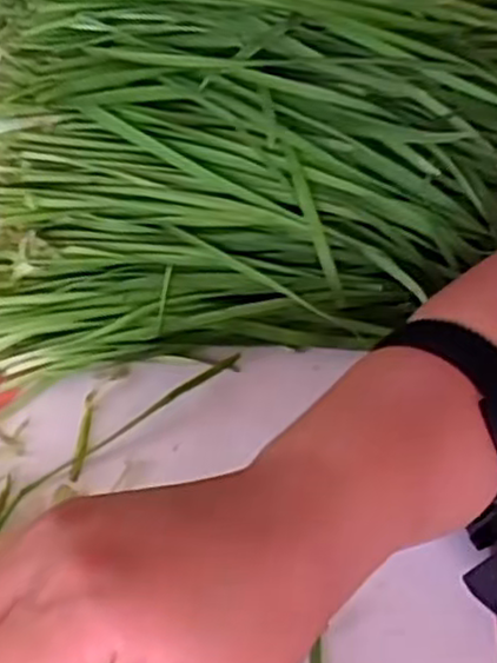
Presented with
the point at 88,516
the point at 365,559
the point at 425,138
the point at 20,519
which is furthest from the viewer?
the point at 425,138

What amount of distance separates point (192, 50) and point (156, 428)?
0.19m

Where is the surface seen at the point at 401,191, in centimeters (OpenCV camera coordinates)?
(7.8, -7.1, 42.6)

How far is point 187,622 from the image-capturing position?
8.56 inches

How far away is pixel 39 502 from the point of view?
1.290ft

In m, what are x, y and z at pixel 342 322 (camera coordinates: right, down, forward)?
(0.048, -0.005, 0.428)

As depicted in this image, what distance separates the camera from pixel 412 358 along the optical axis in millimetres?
319

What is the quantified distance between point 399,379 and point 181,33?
0.760 feet

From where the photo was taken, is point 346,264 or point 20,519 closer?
point 20,519

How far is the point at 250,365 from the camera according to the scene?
434 mm

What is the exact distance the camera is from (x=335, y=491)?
0.867ft

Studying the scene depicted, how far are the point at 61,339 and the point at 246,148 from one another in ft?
0.44

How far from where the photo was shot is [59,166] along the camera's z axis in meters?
0.43

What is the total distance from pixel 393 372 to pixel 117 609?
145 millimetres

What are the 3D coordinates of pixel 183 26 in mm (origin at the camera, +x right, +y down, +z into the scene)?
(-34, -157, 436)

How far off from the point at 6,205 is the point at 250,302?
0.420 ft

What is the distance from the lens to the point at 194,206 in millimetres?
429

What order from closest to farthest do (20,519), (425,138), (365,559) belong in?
(365,559) → (20,519) → (425,138)

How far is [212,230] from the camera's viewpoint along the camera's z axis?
1.408 feet

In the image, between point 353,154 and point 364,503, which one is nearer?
point 364,503

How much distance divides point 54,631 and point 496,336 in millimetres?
199

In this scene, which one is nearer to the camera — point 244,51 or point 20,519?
point 20,519

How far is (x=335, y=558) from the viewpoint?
0.26 m
